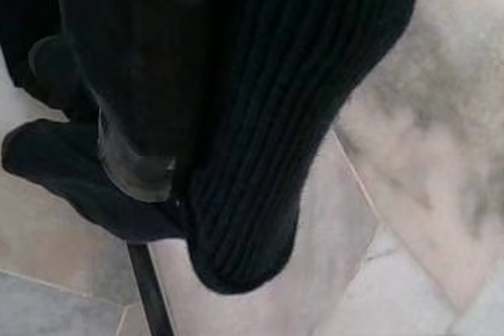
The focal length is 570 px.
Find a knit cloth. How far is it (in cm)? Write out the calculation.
Position in the image: (324, 4)
Endpoints: (225, 35), (346, 97)
Span in pixels = sqrt((346 - 225)^2 + (97 - 35)^2) = 136 px
Physical span ≈ 1.5 cm
Distance from the camera = focal length * physical span / span in pixels = 570 * 1.5 / 136 = 6.3 cm
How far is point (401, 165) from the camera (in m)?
0.66
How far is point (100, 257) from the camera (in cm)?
66.1
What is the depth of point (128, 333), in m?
0.69
